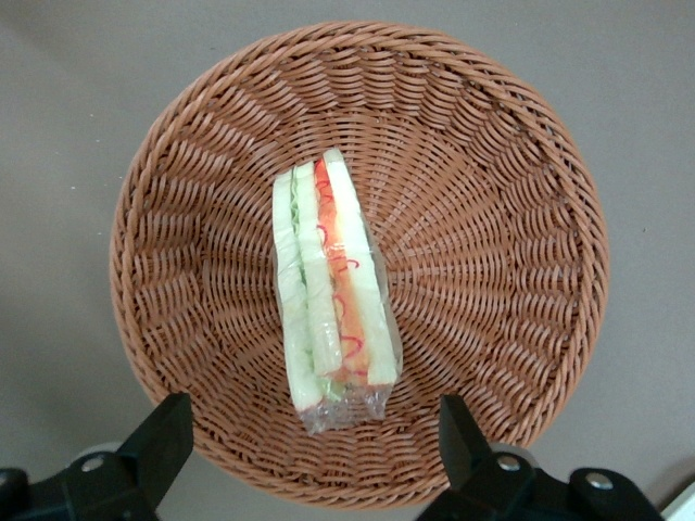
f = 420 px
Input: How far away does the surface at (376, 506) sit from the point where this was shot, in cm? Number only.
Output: 26.5
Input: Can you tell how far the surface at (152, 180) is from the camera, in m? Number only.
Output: 0.246
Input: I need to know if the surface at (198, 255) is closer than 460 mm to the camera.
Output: Yep.
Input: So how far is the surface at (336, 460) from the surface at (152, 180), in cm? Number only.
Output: 21.3
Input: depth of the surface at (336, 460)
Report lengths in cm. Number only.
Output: 28.2
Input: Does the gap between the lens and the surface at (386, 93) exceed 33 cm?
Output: Nope.
